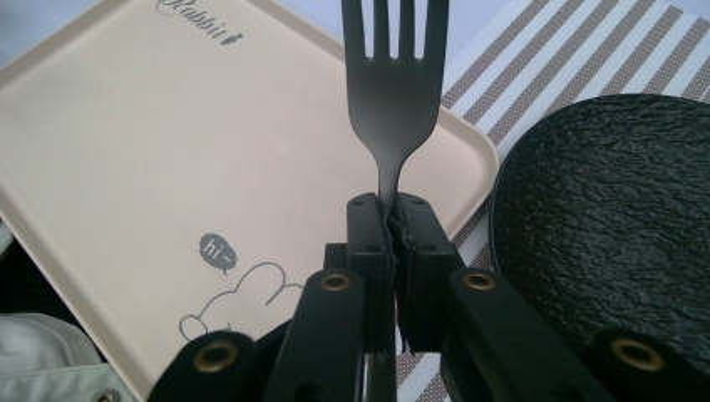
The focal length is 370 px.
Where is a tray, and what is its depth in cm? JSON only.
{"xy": [188, 163], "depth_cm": 27.6}
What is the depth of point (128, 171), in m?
0.28
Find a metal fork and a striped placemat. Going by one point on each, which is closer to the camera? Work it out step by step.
Metal fork: at (392, 84), depth ≈ 10.0 cm
Striped placemat: at (560, 52), depth ≈ 29.0 cm
Depths: 10.0 < 29.0
Closer to the camera: metal fork
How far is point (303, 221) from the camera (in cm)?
25.2
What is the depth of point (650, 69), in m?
0.28
